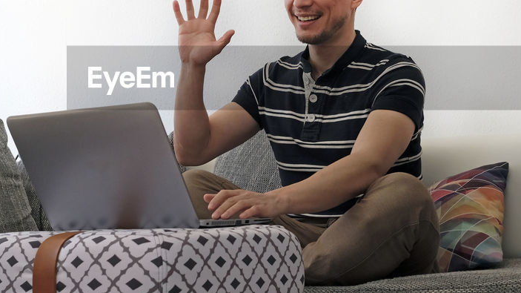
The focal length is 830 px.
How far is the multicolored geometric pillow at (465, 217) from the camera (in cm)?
194.6
